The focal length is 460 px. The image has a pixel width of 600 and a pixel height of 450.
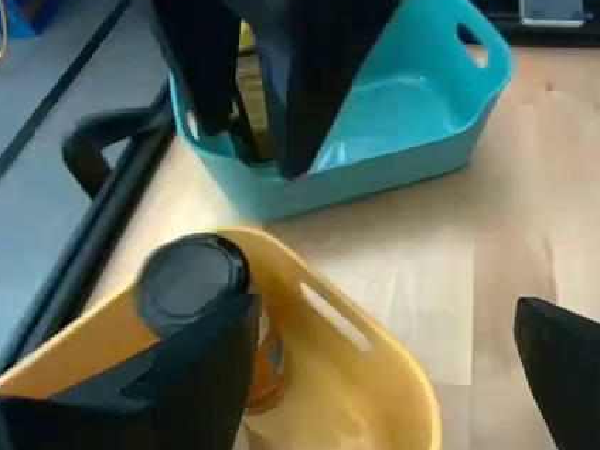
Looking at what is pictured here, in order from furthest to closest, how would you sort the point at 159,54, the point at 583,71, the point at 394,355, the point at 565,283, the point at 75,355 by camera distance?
the point at 159,54, the point at 583,71, the point at 565,283, the point at 75,355, the point at 394,355

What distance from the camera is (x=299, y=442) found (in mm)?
231

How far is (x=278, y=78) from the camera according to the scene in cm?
13.8

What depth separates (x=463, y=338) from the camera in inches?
9.88

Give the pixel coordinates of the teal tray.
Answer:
(422, 112)

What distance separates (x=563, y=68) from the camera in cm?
37.2

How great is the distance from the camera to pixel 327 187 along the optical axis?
0.969 ft

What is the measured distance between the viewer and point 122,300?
0.214m

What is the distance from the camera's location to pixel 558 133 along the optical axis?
1.085 ft

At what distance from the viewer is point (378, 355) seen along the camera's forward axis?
0.629 feet

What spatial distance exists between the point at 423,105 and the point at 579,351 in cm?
31.8

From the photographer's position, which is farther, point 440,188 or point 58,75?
point 58,75

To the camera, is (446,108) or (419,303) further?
(446,108)

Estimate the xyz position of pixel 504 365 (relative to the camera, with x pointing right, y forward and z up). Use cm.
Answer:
(11.1, 23.9, -7.7)

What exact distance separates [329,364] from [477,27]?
0.770ft

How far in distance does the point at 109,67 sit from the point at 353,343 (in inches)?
84.95

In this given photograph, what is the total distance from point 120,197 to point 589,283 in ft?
1.031

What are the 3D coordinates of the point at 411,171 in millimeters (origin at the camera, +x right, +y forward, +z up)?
(75, 303, 35)
